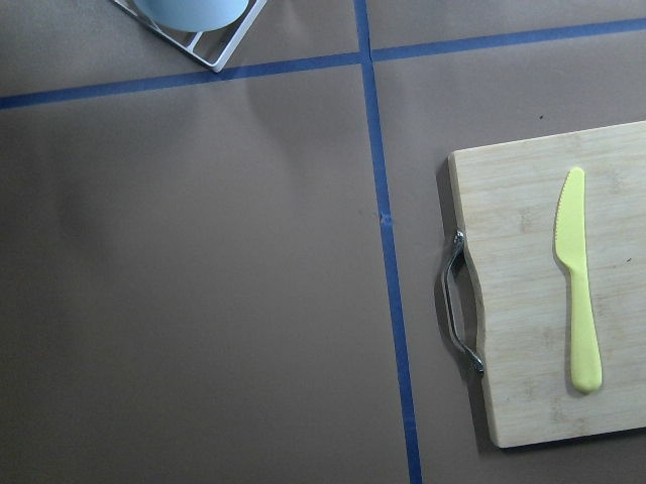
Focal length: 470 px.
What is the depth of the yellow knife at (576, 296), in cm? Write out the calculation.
Real span ≈ 16.9 cm
Opposite edges: (567, 177), (585, 392)
Span in the image = √((585 − 567)² + (392 − 177)²) = 216 px
Depth = focal length × real span ÷ span in the image = 470 × 16.9 ÷ 216 = 36.8 cm
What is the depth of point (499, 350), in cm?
37.1
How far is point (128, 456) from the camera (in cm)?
38.6
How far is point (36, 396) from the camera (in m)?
0.39
